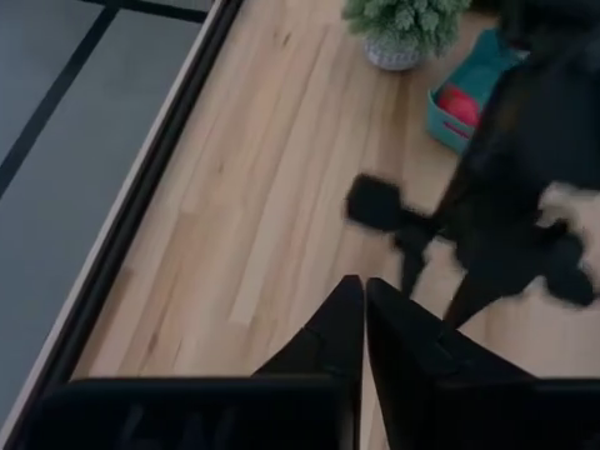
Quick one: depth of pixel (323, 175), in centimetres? 47.6 centimetres
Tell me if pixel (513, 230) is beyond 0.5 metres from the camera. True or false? False
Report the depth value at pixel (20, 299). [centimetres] 131.1 centimetres
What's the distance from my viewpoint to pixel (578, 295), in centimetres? 27.2 centimetres
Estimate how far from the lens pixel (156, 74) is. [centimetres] 165.8 centimetres
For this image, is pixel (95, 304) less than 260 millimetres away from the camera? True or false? False
